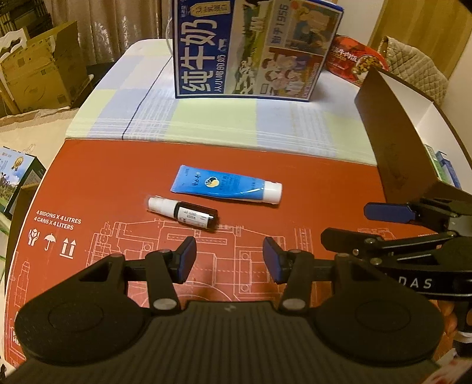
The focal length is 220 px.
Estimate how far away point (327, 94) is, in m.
0.461
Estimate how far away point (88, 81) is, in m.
0.961
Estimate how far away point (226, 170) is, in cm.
31.0
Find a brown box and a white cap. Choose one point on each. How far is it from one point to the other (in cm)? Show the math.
Brown box: pixel (400, 119), depth ≈ 28.0 cm
White cap: pixel (273, 190), depth ≈ 26.7 cm
Gap in the image plane ≈ 26.8 cm
Depth gap = 28.0 − 26.7 = 1.3 cm
Straight-line distance = √(gap in the image plane² + depth gap²) = √(26.8² + 1.3²) = 26.8 cm
